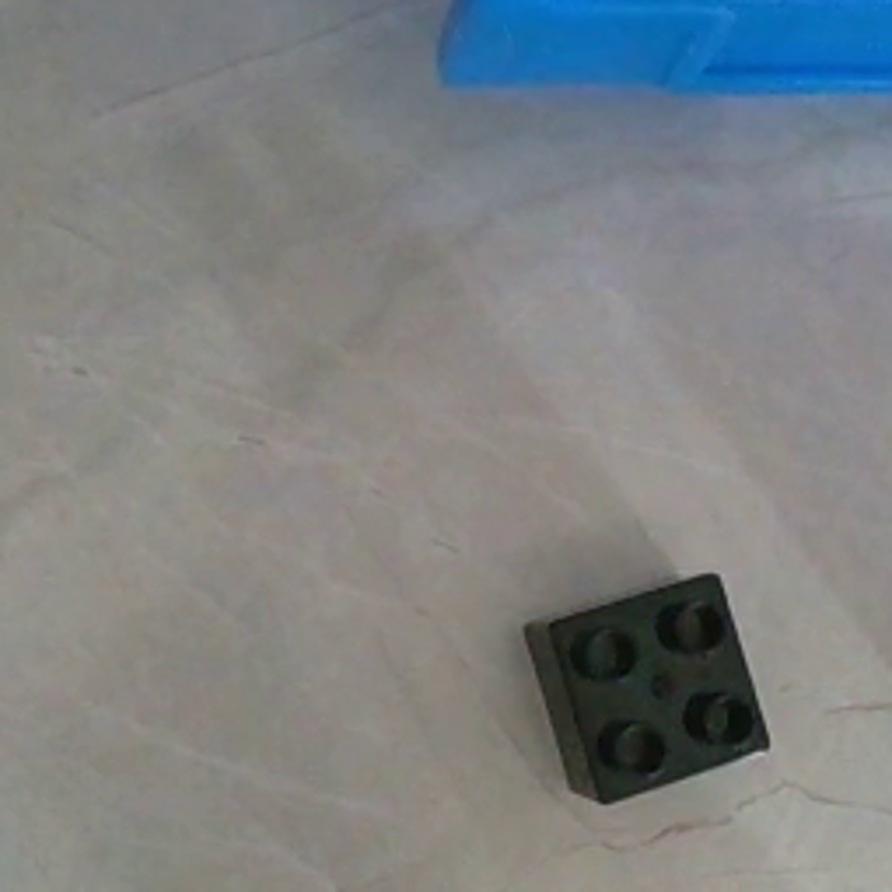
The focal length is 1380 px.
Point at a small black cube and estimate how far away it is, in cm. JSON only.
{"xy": [645, 676], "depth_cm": 23.0}
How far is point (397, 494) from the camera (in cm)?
24.6
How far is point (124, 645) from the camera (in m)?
0.234
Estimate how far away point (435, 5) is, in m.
0.261
